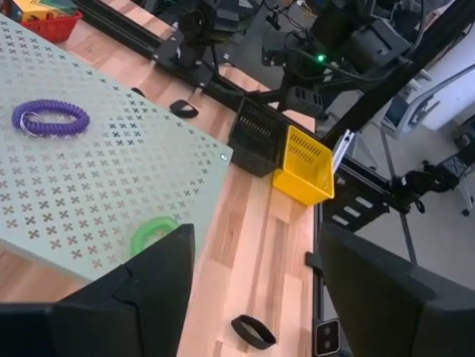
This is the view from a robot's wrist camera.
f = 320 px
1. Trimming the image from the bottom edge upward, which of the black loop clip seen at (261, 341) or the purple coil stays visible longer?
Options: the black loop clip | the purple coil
the purple coil
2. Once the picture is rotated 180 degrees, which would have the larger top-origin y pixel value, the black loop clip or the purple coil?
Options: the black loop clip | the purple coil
the purple coil
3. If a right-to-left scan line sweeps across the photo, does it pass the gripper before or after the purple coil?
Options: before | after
before
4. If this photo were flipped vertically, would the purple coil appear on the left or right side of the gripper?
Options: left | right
left
